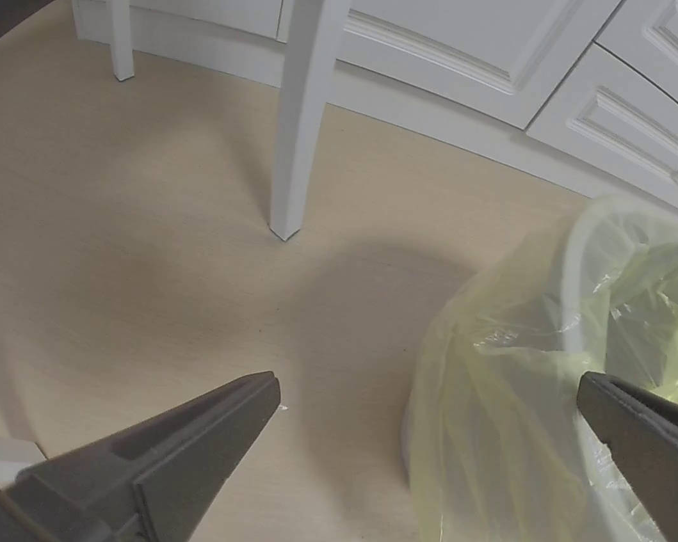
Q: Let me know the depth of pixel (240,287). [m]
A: 0.335 meters.
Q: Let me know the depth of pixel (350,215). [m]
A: 0.402 meters.
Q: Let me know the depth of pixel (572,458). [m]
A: 0.081 meters.
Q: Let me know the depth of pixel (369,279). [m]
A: 0.366 meters.
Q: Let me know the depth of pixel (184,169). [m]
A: 0.382 meters.
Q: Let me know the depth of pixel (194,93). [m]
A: 0.442 meters.
